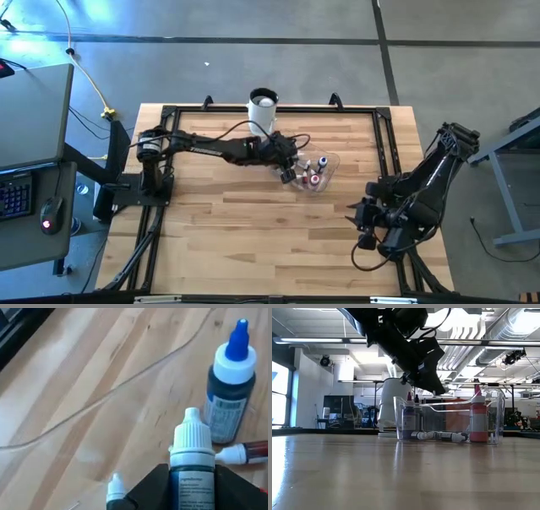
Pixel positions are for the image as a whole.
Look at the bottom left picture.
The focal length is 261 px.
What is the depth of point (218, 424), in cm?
21.5
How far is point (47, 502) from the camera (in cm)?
22.8
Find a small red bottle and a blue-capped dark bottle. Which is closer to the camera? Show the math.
Small red bottle: at (246, 452), depth ~ 22.1 cm
Blue-capped dark bottle: at (230, 387), depth ~ 17.7 cm
Compare the depths: 17.7 < 22.1
Closer to the camera: blue-capped dark bottle
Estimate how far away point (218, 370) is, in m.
0.174
